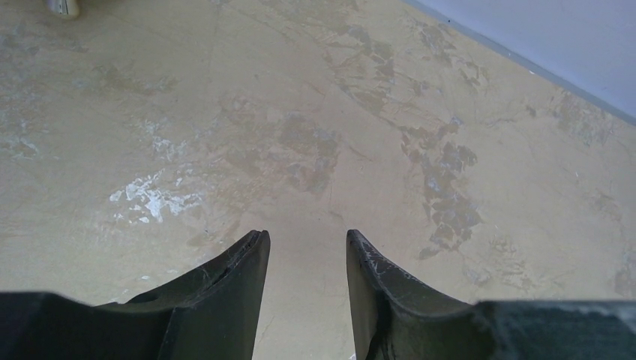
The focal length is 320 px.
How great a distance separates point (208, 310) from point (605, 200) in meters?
0.701

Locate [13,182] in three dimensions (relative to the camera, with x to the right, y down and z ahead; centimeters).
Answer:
(-25.9, -0.1, 26.8)

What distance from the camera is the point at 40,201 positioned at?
27.3cm

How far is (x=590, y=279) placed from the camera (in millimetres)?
510

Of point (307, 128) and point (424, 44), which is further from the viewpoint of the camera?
point (424, 44)

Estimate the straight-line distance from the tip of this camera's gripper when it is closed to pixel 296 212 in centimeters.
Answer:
20.5

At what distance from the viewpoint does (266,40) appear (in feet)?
1.197

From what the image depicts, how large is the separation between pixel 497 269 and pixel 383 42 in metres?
0.345

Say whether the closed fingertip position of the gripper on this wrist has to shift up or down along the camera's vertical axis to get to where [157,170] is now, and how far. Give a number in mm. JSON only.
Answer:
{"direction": "up", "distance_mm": 36}

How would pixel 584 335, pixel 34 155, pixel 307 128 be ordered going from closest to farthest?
pixel 584 335 < pixel 34 155 < pixel 307 128

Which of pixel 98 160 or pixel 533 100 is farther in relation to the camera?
pixel 533 100

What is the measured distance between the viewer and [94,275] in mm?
280

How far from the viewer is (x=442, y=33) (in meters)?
0.463

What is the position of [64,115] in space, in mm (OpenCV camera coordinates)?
(-232, -61, 286)

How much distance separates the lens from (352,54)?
0.404 metres

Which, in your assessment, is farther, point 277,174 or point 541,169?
point 541,169

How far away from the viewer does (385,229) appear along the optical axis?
1.273 feet

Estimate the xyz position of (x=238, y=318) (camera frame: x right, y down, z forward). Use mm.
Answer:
(-25, 41, 98)

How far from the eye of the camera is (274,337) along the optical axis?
32.7cm

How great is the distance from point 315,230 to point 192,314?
0.969 ft

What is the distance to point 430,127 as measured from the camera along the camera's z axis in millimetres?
432

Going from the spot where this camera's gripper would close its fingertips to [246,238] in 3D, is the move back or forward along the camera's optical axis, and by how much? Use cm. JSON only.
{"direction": "back", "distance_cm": 2.0}

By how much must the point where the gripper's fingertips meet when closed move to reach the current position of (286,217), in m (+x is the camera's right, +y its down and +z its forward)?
(-0.031, 0.012, 0.199)

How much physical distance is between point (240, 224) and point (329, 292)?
0.122 metres

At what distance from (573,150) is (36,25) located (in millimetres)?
727

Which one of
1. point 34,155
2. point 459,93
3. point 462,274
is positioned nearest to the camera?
point 34,155

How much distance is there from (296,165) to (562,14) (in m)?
0.434
